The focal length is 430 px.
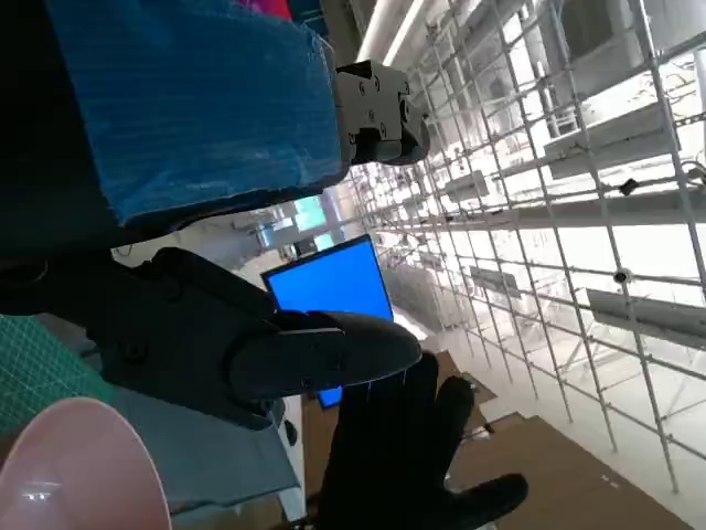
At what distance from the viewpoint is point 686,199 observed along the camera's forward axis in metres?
2.399

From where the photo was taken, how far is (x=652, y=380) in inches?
124.61

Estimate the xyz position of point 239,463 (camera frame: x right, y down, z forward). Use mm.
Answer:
(-282, 493, 1086)

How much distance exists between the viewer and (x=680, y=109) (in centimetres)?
236.2

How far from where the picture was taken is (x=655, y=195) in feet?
8.560

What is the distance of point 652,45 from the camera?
2.368m

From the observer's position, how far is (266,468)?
1.088 meters

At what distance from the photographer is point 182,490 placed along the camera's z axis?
1096 mm

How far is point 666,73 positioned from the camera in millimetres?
2367

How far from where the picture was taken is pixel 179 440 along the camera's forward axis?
107.6 cm

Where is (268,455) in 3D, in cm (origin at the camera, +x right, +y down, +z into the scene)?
(-20.9, 47.2, 108.5)

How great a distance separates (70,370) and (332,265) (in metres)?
0.943

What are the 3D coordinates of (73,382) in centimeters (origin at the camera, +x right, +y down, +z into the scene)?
(-30.5, 12.6, 46.9)
